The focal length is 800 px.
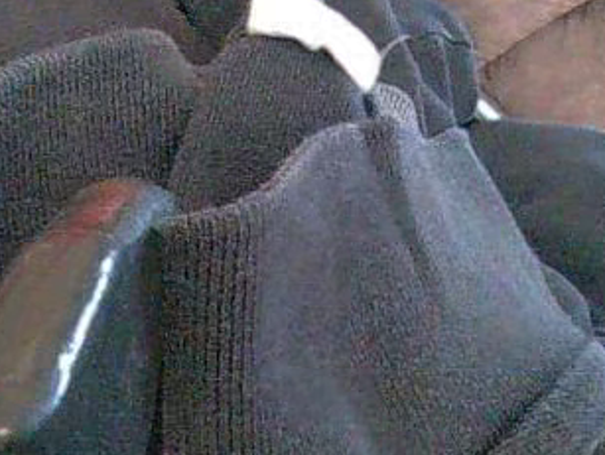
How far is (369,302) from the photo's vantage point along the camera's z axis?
0.346ft

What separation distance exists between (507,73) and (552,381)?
723mm

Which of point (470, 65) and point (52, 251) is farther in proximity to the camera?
point (470, 65)

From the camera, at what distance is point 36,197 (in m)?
0.103

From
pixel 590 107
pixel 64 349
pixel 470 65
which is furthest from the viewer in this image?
pixel 590 107

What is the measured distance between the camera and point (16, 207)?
10.1cm

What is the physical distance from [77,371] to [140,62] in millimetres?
61

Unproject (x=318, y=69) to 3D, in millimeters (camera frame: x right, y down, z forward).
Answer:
(3, -25, 126)

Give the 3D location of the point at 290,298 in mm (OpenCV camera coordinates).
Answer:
(-1, 9, 96)

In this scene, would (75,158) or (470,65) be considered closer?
(75,158)

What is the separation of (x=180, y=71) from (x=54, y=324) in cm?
6.1

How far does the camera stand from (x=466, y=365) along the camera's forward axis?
0.353 feet

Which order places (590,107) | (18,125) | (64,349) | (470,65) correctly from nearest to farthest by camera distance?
1. (64,349)
2. (18,125)
3. (470,65)
4. (590,107)

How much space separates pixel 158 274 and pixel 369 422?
33mm

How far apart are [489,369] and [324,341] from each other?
0.025m

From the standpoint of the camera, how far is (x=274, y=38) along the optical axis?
126 mm

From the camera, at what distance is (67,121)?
0.349ft

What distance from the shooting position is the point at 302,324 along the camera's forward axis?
0.097m

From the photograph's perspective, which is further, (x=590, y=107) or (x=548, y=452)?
(x=590, y=107)

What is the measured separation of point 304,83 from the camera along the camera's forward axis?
0.124 m

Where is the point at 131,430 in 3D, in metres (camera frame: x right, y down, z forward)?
(-0.017, 0.021, 0.081)

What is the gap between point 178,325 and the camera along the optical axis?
0.090 meters
